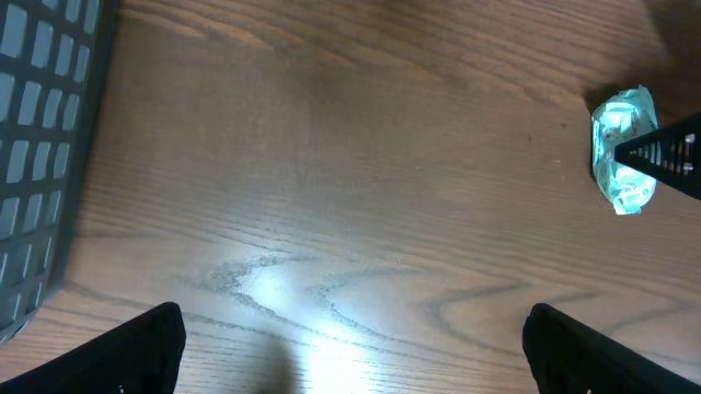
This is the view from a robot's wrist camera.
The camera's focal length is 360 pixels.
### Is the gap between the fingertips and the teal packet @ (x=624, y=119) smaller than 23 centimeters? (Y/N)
N

